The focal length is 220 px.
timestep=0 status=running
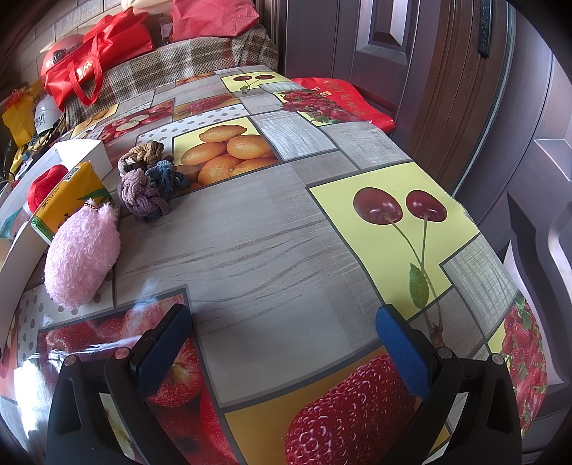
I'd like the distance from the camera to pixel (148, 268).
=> approx. 12.4 cm
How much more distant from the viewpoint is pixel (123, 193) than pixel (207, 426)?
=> approx. 4.8 cm
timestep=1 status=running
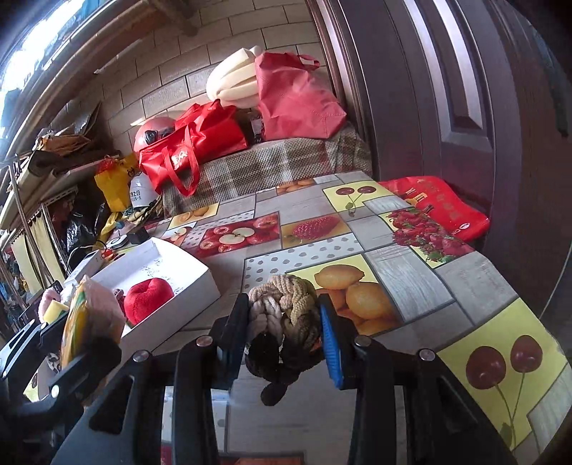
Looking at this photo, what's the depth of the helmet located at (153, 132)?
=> approx. 69.3 cm
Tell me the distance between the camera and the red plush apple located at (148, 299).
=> approx. 19.8 cm
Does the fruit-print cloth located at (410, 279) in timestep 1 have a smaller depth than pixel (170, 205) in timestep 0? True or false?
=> false
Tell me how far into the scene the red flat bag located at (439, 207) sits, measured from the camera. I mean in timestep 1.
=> approx. 47.0 cm
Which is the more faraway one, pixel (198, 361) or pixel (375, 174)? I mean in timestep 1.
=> pixel (375, 174)
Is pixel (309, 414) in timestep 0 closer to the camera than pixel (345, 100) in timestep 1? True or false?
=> true
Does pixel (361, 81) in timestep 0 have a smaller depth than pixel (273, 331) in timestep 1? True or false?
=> false
